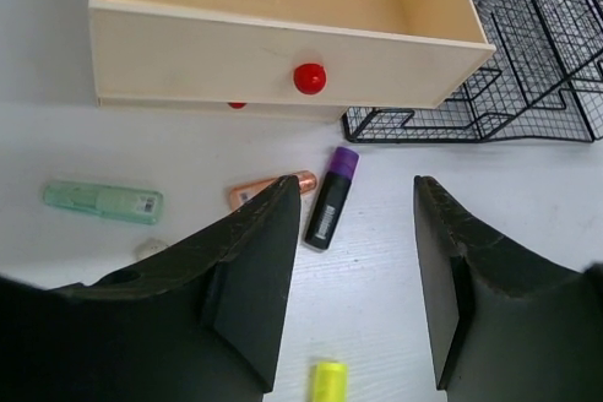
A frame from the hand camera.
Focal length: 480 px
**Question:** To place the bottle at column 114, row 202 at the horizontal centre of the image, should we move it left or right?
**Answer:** right

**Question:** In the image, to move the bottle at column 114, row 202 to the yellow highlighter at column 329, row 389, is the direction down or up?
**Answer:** down

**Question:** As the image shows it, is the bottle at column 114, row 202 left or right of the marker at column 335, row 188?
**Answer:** left

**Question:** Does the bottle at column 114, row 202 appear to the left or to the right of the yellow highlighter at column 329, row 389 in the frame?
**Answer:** left

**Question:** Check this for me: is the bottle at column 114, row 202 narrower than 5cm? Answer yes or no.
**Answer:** yes

